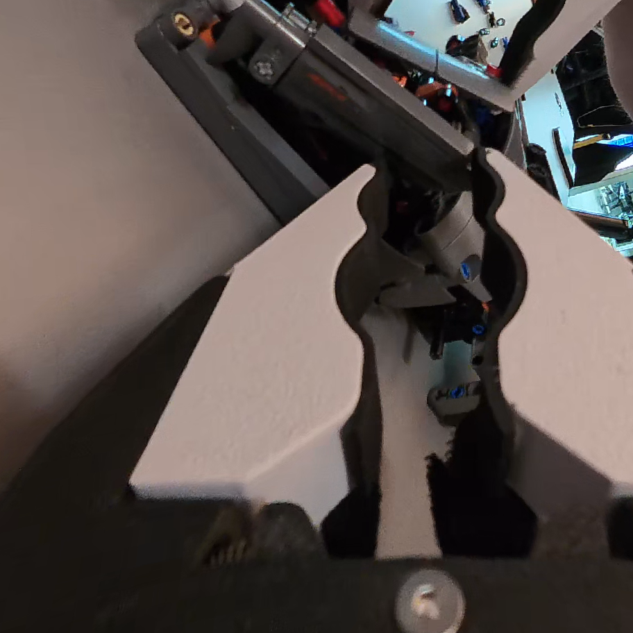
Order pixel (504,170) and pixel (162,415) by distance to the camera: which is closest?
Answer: Pixel (162,415).
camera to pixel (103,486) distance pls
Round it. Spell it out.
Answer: Seven centimetres.
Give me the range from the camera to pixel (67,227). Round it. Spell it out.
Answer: Twelve centimetres.
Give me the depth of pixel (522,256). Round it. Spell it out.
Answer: Nine centimetres.
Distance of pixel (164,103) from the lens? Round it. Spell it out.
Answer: Fourteen centimetres.
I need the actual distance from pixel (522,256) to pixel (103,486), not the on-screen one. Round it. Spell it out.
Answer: Seven centimetres.
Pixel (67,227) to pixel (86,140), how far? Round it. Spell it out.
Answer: Two centimetres.
